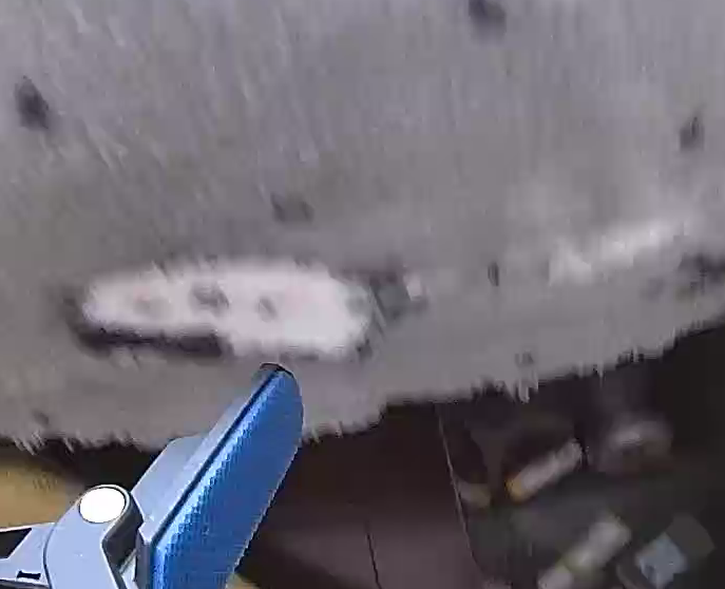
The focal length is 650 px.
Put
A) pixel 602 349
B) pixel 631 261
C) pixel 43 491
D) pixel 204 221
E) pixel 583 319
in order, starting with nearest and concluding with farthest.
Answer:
pixel 204 221
pixel 631 261
pixel 583 319
pixel 602 349
pixel 43 491

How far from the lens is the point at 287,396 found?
0.122 meters

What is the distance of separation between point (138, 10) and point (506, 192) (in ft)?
0.312

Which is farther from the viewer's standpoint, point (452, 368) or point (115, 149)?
point (452, 368)

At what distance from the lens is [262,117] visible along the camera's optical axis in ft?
0.433

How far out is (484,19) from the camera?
0.117 metres

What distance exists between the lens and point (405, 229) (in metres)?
0.161

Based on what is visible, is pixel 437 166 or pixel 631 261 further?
pixel 631 261

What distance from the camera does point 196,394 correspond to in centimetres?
23.2

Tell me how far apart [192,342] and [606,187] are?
0.131 metres

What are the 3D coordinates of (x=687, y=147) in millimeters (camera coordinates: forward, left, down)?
(143, -80, -36)

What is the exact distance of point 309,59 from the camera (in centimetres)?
12.4

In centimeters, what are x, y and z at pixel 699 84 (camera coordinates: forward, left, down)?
(12.7, -7.5, -4.7)

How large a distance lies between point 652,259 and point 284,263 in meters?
0.111

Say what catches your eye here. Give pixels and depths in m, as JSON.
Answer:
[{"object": "shaggy grey blanket", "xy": [449, 59], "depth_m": 0.123}]

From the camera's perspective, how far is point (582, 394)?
46.5cm

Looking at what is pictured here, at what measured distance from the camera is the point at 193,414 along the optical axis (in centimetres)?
24.7

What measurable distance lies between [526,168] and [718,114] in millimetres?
50
